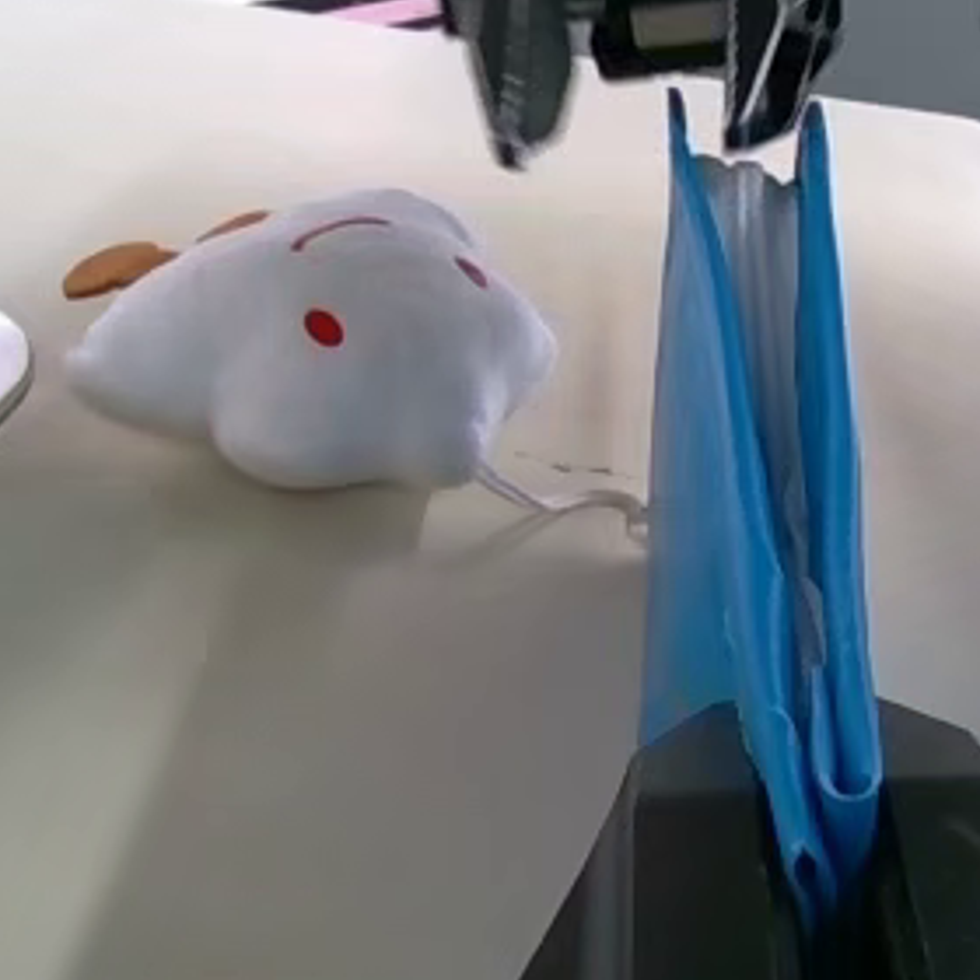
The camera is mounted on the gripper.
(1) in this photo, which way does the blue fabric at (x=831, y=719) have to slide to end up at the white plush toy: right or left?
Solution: left
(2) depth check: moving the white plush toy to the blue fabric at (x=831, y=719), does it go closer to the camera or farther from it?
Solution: closer
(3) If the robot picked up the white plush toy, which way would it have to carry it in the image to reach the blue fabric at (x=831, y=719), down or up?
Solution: down
